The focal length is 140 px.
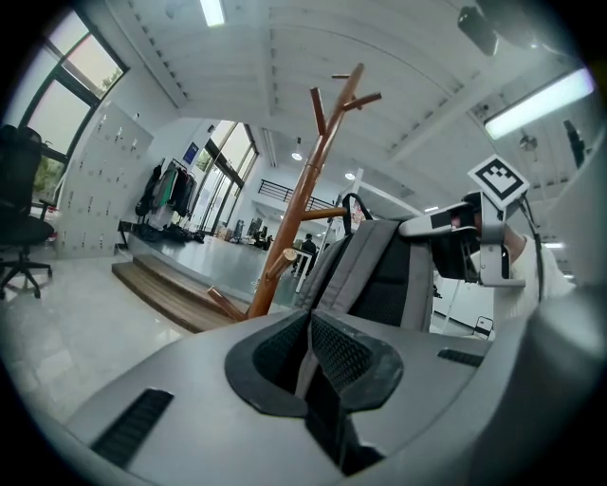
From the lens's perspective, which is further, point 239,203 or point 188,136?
point 239,203

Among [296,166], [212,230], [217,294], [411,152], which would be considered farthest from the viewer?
[296,166]

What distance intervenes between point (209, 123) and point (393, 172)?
3962 millimetres

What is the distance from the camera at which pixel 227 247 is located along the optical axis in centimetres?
409.2

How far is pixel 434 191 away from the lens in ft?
5.989

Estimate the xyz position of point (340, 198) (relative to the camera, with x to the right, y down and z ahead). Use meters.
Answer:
(0.438, -0.549, 1.743)

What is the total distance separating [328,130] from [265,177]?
24.408 feet

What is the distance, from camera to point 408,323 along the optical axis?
128 mm

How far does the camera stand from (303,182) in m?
0.232

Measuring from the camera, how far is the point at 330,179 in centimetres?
690.9

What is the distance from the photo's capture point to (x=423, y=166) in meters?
1.684

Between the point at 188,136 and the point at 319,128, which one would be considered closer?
the point at 319,128

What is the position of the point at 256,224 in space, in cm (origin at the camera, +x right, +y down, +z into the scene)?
(-253.6, -92.1, 718.6)

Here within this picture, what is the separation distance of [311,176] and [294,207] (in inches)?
2.54

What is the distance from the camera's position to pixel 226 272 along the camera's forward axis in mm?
2051

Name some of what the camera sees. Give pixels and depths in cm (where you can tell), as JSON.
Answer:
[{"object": "rack", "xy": [302, 205], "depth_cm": 23.0}, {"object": "thin grey strap", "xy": [306, 369]}]

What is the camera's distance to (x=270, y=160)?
6.440m

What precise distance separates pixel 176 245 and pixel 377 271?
3.293 metres
